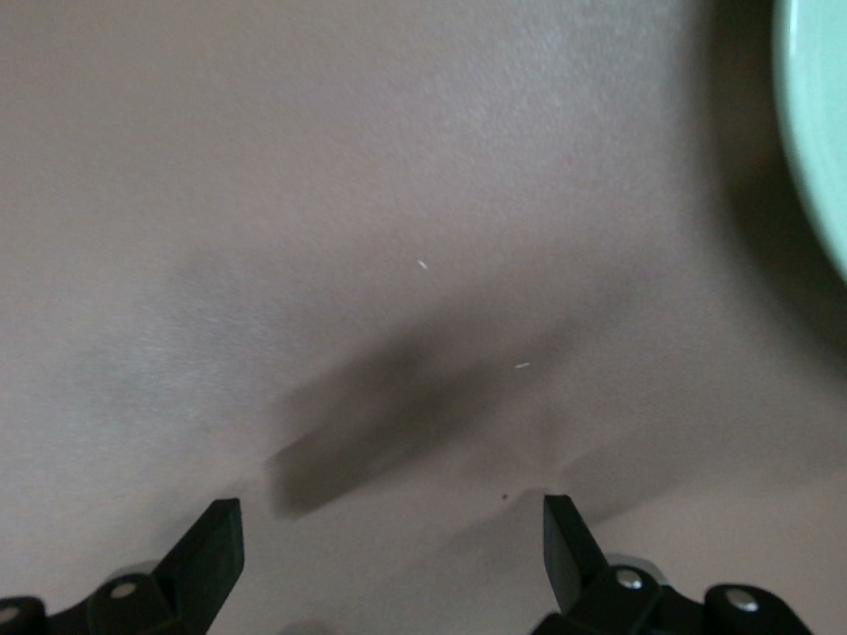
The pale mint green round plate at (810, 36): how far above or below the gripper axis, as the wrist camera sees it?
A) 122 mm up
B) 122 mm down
A) 122 mm up
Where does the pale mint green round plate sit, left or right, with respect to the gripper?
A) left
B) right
B) right
